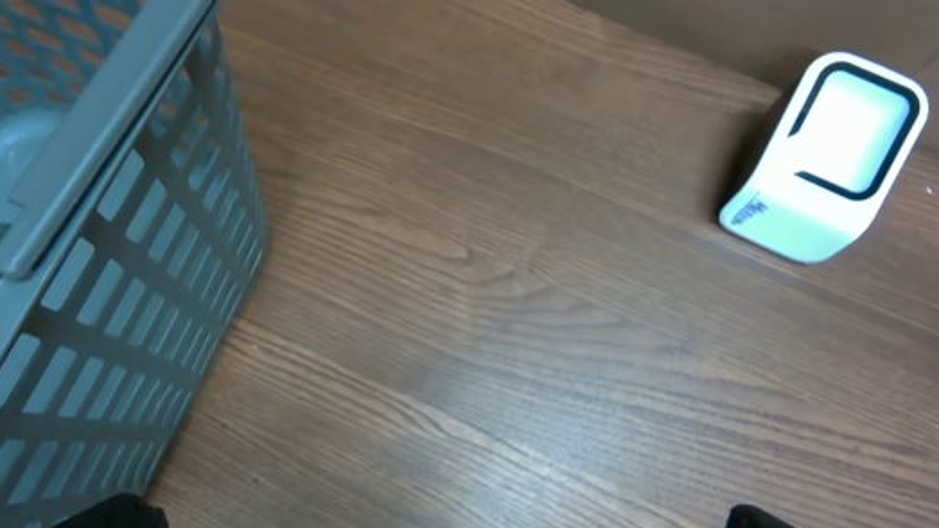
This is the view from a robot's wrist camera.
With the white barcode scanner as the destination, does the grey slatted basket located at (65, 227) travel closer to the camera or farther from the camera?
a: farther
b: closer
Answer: a
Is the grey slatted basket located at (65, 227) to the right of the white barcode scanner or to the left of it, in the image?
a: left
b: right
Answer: a
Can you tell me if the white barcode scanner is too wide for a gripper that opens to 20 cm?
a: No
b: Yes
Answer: a
